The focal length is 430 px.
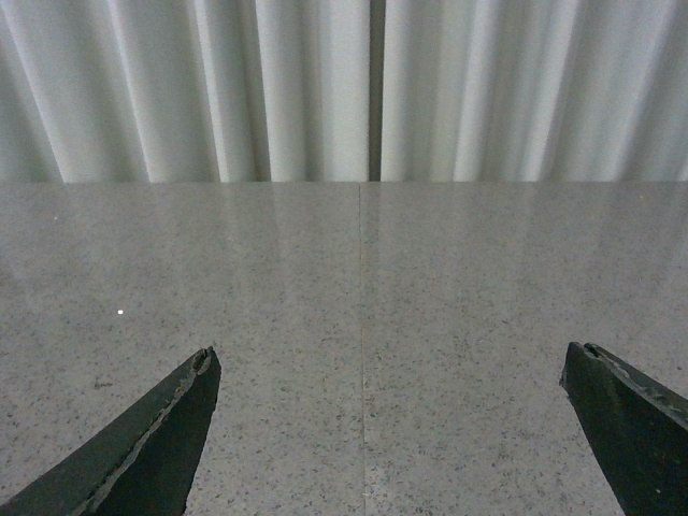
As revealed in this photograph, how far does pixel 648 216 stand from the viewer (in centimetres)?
56.9

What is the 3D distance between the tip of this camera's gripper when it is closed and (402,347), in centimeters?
25.7

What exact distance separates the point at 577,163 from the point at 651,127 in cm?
11.8

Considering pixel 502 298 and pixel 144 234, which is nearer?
pixel 502 298

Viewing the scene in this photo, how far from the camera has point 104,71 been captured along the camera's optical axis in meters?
0.665

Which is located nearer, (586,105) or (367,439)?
(367,439)

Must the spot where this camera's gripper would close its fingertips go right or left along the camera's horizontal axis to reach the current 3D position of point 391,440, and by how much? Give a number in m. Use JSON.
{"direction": "right", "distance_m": 0.023}

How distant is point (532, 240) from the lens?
51.3cm

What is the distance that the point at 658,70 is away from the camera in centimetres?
62.4

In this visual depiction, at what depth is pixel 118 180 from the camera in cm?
75.0

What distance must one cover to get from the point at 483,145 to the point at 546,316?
1.241ft

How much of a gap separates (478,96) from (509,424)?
507mm

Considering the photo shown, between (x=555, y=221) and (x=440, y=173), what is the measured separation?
22.0cm

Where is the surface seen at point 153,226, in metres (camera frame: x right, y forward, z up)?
(-0.247, 0.550, 0.047)

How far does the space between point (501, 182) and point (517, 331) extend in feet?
1.278

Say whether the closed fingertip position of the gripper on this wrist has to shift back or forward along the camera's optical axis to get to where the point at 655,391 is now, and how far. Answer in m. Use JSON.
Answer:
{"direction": "back", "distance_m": 0.022}

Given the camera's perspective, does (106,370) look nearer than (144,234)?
Yes

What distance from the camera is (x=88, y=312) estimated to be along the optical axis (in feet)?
1.282

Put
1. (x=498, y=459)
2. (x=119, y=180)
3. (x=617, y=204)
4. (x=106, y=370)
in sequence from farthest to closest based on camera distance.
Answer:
(x=119, y=180), (x=617, y=204), (x=106, y=370), (x=498, y=459)

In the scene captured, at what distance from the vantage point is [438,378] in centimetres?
32.0

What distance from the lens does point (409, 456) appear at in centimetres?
26.4

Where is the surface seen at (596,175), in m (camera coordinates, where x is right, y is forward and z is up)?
(0.423, 0.714, 0.147)

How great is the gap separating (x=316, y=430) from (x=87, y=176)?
0.661 meters

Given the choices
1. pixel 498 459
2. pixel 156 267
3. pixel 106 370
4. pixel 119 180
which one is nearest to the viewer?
pixel 498 459

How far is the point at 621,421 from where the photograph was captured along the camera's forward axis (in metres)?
0.082

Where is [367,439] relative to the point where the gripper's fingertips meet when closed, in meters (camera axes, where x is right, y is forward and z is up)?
(0.007, 0.174, -0.091)

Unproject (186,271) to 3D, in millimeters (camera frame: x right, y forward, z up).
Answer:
(-168, 455, -9)
